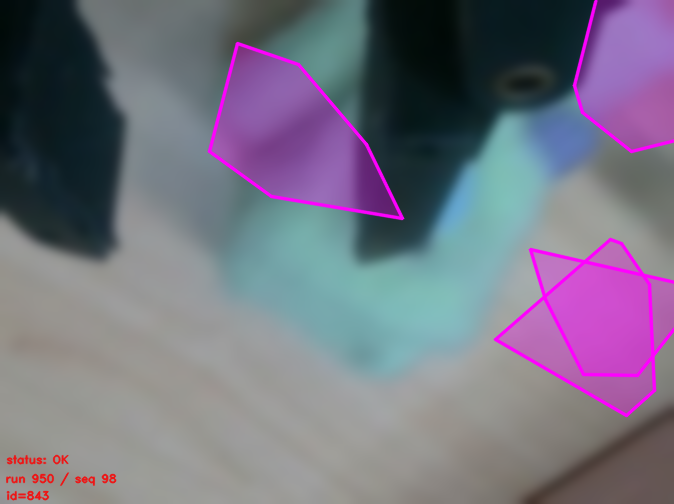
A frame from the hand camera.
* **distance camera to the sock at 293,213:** 142 mm
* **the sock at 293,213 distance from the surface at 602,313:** 137 mm
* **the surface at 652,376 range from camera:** 256 mm
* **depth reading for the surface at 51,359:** 229 mm
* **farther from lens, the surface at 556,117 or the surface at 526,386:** the surface at 526,386
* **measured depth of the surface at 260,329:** 230 mm
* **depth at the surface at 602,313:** 238 mm
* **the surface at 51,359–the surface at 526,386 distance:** 159 mm
